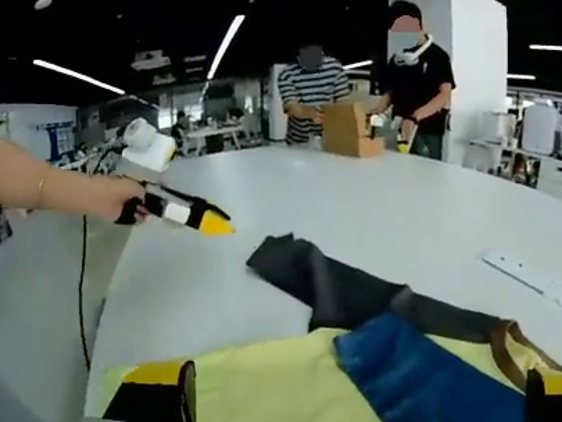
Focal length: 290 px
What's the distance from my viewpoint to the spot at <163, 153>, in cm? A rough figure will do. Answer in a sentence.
It's 35 cm away.
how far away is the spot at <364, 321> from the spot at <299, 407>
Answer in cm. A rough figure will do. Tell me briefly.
~13 cm
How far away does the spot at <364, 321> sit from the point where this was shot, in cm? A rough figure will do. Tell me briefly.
Around 29 cm.
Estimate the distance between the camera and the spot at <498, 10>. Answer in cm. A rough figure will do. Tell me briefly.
196 cm or so.
